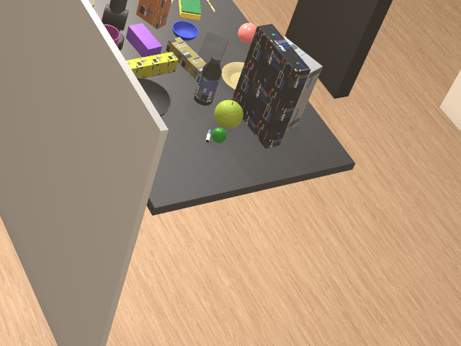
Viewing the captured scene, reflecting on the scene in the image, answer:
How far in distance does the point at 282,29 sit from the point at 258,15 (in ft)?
0.485

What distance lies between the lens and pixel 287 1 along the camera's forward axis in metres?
4.863

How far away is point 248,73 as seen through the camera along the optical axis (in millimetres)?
2586

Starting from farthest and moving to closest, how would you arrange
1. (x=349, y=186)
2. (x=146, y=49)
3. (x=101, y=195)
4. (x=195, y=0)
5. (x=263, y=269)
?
(x=349, y=186) → (x=263, y=269) → (x=195, y=0) → (x=146, y=49) → (x=101, y=195)

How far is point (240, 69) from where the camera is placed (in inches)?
110.43

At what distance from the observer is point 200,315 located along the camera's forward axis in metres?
3.309

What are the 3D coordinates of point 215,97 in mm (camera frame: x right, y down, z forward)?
(-44, -222, 2697)

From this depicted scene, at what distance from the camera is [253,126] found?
2.624 metres

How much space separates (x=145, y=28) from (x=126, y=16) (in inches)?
5.07

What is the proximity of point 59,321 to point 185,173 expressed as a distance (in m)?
0.860

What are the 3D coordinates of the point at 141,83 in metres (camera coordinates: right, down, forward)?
(-0.254, -0.256, 2.610)

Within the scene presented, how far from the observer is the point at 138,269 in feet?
11.086

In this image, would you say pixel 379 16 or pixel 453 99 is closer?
pixel 379 16

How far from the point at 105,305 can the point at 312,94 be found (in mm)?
2052

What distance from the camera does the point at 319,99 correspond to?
14.284ft

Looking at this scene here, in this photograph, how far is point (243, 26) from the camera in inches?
113.57

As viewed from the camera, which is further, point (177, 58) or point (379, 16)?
point (379, 16)
